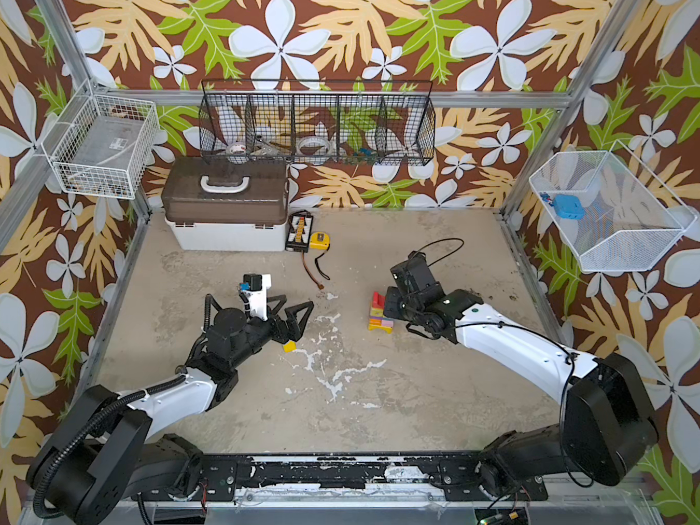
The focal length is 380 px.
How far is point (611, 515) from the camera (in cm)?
73.9
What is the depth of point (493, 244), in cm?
116.4
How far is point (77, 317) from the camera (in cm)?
91.2
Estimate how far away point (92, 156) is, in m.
0.85
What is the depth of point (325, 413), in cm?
84.3
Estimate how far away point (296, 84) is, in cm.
93.9
